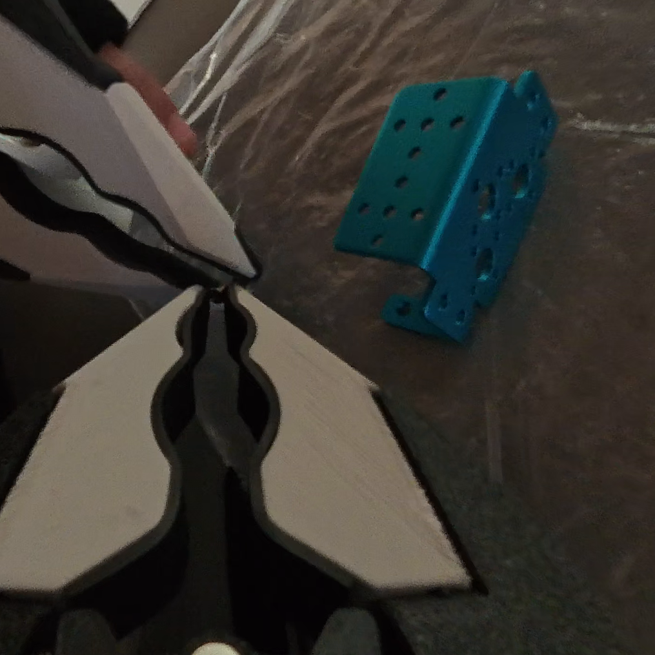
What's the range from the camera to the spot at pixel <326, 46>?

Estimated at 0.185 meters.

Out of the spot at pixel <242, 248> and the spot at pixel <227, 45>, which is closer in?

It's the spot at pixel <242, 248>.

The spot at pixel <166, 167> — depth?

0.135 meters.

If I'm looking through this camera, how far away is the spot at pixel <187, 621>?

Around 0.151 meters.

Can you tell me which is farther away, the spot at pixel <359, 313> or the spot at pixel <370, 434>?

The spot at pixel <359, 313> lies farther out.

